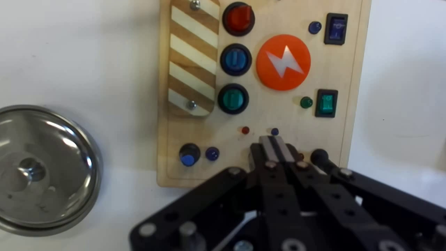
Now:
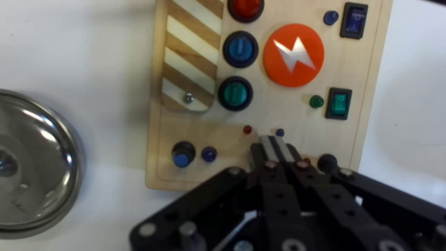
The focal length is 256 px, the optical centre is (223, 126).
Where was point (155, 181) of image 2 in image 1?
[165, 179]
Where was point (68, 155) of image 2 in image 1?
[88, 160]
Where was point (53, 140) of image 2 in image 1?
[75, 146]
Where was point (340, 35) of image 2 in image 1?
[325, 42]
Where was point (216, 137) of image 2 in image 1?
[218, 138]
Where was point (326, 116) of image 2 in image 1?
[315, 115]
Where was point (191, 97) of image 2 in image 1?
[194, 104]
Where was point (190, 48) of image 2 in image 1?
[191, 61]
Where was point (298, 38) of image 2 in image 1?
[286, 47]
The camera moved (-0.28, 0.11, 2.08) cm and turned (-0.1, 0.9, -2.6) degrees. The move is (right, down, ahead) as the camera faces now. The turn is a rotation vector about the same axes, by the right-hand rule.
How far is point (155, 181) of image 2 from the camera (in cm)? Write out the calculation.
Match in image 1: (165, 179)
Lens distortion: small
Without the rotation = (165, 179) rotated by (0.1, -0.9, 2.6) degrees = (158, 176)
Shift in y = 176 − 181 = -5 px, too small to triangulate
Depth ≈ 17.4 cm
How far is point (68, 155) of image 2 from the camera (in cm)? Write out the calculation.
Match in image 1: (88, 160)
Lens distortion: small
Without the rotation = (88, 160) rotated by (0.1, -0.9, 2.6) degrees = (81, 154)
Shift in x = 81 − 68 = 13 px
Pixels from centre = 81 − 223 = -142 px
Depth = (focal length × move right − pixels from centre × move ahead) ÷ shift = (256 × (-0.28) − (-142) × 2.08) ÷ 13 = (-71.68 − (-295.36)) ÷ 13 = 223.68 ÷ 13 = 17.2 cm
